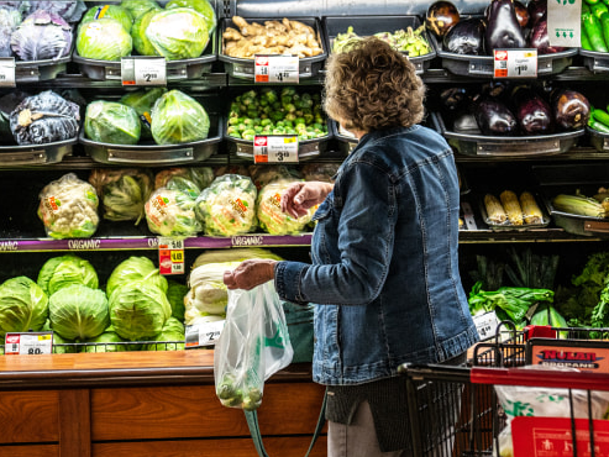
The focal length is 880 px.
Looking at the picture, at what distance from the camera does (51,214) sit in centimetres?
373

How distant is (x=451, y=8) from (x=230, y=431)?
2.04m

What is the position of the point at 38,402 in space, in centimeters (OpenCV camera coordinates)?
(-97, 63, 321)

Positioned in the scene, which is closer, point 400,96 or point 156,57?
point 400,96

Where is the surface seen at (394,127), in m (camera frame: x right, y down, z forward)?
(0.26, -0.29, 2.54)

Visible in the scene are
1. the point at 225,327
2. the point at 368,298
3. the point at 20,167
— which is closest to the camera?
the point at 368,298

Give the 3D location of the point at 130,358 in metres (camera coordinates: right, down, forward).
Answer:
(-0.66, 0.49, 3.32)

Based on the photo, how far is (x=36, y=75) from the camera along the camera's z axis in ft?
11.5

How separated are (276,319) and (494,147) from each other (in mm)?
1194

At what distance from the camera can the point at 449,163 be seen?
2583 millimetres

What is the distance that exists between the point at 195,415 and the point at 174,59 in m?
1.42

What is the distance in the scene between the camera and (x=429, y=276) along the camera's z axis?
2.50 meters

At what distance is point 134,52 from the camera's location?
3787 millimetres

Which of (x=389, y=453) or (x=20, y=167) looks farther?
(x=20, y=167)

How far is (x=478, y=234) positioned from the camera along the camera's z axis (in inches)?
146

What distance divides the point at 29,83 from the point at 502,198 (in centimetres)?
208

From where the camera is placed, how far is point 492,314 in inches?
138

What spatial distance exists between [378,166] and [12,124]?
1894 millimetres

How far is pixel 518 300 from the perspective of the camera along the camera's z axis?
3.75 metres

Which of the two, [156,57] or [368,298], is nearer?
[368,298]

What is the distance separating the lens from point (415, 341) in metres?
2.49

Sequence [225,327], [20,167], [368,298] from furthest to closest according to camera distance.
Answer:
[20,167]
[225,327]
[368,298]

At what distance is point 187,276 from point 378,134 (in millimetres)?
1760
